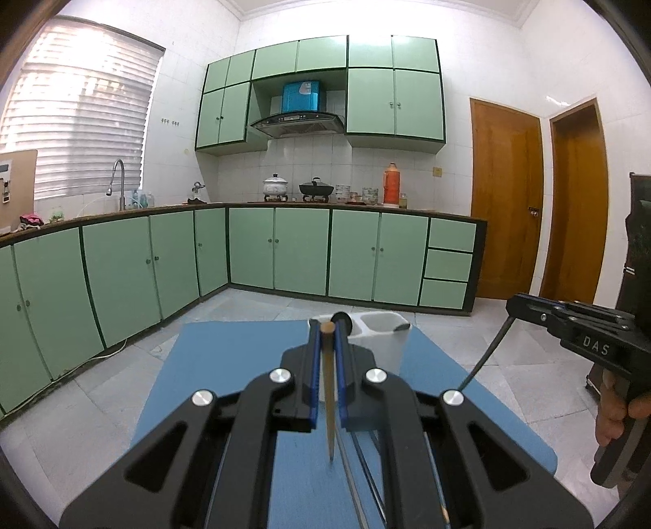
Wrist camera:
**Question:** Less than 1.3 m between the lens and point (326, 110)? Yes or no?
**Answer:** no

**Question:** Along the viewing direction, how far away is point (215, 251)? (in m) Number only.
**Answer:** 1.99

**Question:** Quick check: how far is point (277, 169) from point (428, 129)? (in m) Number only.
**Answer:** 1.55

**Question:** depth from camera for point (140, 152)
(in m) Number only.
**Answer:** 1.49

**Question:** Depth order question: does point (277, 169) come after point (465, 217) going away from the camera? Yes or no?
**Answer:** yes

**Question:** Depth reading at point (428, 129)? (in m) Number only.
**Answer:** 1.62

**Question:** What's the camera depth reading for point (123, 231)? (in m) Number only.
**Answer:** 1.05

